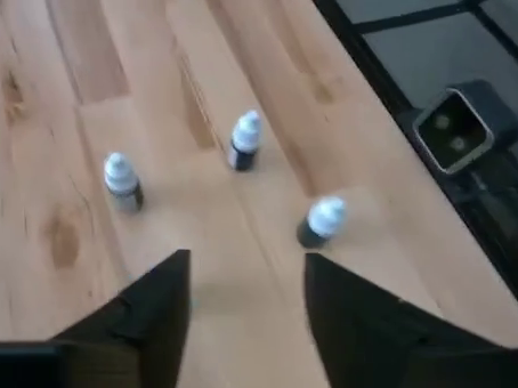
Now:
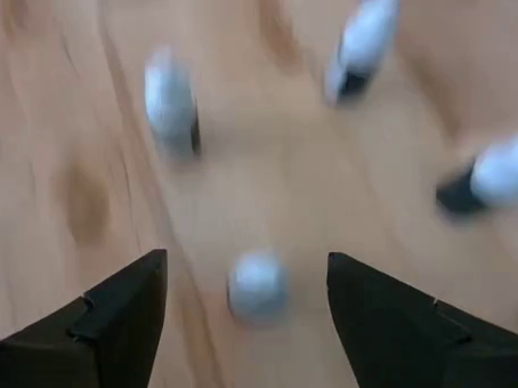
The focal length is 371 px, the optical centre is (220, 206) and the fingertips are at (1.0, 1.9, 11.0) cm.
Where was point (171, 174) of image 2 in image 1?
[122, 220]
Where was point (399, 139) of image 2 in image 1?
[276, 193]
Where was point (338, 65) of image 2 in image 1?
[233, 149]
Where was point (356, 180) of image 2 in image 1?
[246, 221]
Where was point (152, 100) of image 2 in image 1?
[108, 173]
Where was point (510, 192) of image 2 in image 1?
[327, 230]
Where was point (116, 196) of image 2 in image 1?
[84, 235]
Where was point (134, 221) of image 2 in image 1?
[96, 251]
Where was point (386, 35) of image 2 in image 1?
[261, 130]
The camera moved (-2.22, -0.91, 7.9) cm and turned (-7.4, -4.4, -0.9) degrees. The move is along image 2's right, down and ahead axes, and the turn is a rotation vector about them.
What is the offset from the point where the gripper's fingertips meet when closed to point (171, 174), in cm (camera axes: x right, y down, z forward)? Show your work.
In image 1: (122, 220)
Lens distortion: small
Corrected for the turn = (122, 220) rotated by (7.4, 4.4, 0.9) degrees = (152, 171)
Parallax in x = 152 - 171 = -19 px
Pixels from centre = 152 - 220 = -68 px
Depth = (focal length · move right - pixels from centre · move ahead) / parallax = (371 · (-2.22) - (-68) · 7.9) / (-19) = (-823.62 - (-537.2)) / (-19) = -286.42 / (-19) = 15.1 cm
Right of the camera = (x - centre x) · depth / focal length = (171 - 220) · 15.1 / 371 = -2.0 cm
Down from the camera = (y - centre y) · depth / focal length = (174 - 206) · 15.1 / 371 = -1.3 cm
Offset = (right, down, depth) - fingertips = (-2.0, -1.3, 15.1) - (1.0, 1.9, 11.0) = (-3.0, -3.2, 4.1) cm
Between the fingers? no
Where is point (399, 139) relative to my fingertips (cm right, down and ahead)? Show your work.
In image 1: (276, 193)
Lens distortion: small
Corrected for the turn = (276, 193) rotated by (7.4, 4.4, 0.9) degrees = (307, 145)
Parallax in x = 307 - 399 = -92 px
Pixels from centre = 307 - 220 = 87 px
Depth = (focal length · move right - pixels from centre · move ahead) / parallax = (371 · (-2.22) - 87 · 7.9) / (-92) = (-823.62 - 687.3) / (-92) = -1510.92 / (-92) = 16.4 cm
Right of the camera = (x - centre x) · depth / focal length = (399 - 220) · 16.4 / 371 = 7.9 cm
Down from the camera = (y - centre y) · depth / focal length = (139 - 206) · 16.4 / 371 = -3.0 cm
Offset = (right, down, depth) - fingertips = (7.9, -3.0, 16.4) - (1.0, 1.9, 11.0) = (6.9, -4.9, 5.4) cm
Between the fingers? no
